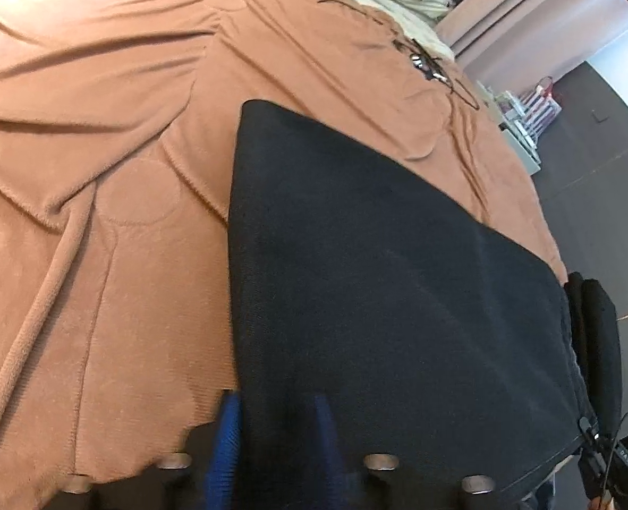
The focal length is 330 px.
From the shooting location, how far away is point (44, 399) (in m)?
0.09

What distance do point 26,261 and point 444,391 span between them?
24.9cm

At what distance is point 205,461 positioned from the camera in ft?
0.22

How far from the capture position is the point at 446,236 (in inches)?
10.30

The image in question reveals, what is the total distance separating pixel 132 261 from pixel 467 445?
9.18 inches

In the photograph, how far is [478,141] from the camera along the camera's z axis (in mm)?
521

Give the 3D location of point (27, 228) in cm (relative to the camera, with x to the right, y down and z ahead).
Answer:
(-14.4, -2.2, 12.0)

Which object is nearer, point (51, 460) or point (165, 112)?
point (51, 460)

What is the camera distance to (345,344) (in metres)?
0.17

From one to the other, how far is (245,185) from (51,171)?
0.379 feet

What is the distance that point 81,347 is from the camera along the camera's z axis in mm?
114

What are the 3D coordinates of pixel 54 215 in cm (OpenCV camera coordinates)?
(-13.0, -2.7, 12.8)

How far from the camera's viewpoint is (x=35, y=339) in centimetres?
10.0

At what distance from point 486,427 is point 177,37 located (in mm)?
431

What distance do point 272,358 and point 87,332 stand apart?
87 mm

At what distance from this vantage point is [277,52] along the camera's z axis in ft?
1.05

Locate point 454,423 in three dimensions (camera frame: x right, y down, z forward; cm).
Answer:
(9.4, 10.3, 17.6)

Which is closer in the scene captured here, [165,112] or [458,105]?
[165,112]

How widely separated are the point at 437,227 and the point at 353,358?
14.9 cm

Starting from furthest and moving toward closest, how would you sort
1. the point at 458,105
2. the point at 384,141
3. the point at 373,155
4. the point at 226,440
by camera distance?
the point at 458,105 → the point at 384,141 → the point at 373,155 → the point at 226,440

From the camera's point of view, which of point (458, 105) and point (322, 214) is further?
point (458, 105)

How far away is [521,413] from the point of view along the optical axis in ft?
0.70

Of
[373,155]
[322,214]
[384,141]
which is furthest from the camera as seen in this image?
[384,141]
